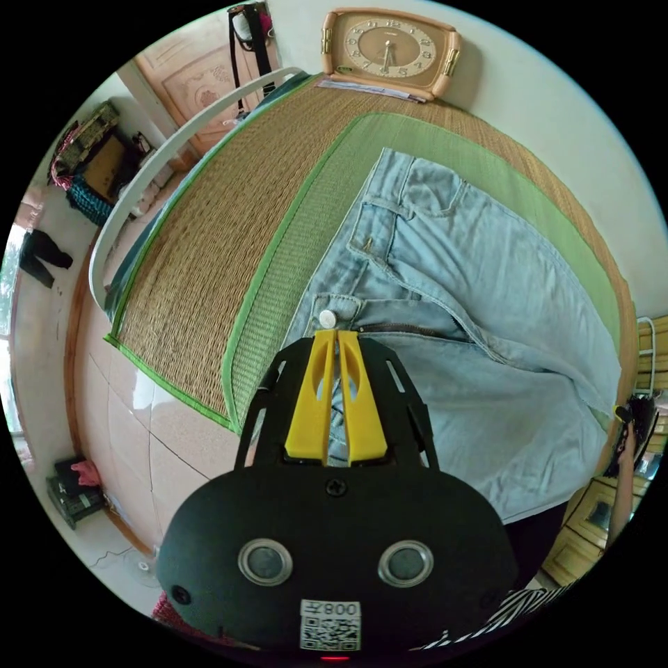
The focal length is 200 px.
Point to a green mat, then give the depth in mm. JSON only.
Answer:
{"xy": [292, 264], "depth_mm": 267}

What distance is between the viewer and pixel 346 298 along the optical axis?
0.240 metres

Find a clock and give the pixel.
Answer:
[389, 52]

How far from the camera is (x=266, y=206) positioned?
11.07 inches

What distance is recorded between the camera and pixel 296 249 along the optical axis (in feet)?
0.884

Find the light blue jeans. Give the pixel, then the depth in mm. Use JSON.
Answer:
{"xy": [474, 299], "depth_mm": 246}

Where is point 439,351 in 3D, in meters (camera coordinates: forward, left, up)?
(0.235, -0.135, -0.014)

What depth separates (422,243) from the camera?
25.2 centimetres

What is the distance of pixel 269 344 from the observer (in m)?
0.254

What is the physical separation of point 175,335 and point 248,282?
15.5 cm

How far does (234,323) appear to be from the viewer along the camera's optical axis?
0.262 meters

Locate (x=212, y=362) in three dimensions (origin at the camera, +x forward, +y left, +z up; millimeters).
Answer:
(257, 186, -34)

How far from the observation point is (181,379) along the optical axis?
0.823ft

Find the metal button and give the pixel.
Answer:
(327, 319)

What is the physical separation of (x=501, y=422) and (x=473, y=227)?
0.324 meters

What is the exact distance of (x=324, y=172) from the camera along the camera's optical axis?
0.927 feet

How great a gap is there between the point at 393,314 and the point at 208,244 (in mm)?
327

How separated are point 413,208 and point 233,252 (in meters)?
0.299

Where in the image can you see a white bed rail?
[174, 149]
